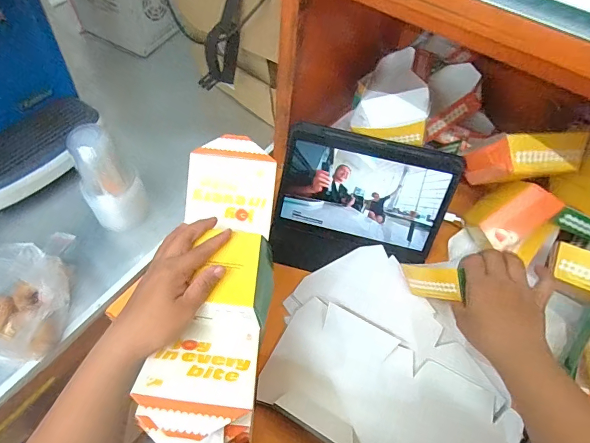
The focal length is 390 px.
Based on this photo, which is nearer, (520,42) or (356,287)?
(520,42)

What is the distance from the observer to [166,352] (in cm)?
38.6

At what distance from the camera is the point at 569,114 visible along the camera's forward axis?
74.7 cm

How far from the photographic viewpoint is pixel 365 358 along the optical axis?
0.550 meters

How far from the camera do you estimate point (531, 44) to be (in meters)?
0.358

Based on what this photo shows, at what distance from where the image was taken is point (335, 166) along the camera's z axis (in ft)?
2.011

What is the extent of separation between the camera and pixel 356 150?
23.64 inches

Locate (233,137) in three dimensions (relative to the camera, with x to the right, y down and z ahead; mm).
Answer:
(-78, -105, 491)

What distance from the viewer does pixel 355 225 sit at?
2.128 feet

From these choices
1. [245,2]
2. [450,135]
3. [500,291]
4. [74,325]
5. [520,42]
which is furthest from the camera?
[450,135]

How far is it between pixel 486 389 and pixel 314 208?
0.352 metres

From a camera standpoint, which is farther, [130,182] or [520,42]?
[130,182]

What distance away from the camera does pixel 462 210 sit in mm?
678

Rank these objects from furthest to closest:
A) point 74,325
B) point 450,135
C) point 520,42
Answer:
point 450,135, point 74,325, point 520,42

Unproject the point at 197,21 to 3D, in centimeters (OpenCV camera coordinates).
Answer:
(-18.1, -36.7, 71.1)

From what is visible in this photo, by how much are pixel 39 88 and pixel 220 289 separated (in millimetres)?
542

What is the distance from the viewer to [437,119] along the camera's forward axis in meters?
0.643

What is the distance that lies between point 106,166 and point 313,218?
332 mm

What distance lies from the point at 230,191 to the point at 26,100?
0.467 m

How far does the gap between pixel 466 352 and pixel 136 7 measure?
0.936m

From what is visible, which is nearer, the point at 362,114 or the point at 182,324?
the point at 182,324

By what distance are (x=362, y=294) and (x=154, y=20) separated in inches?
30.48

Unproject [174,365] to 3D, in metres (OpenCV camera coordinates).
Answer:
(-0.117, 0.139, 0.374)
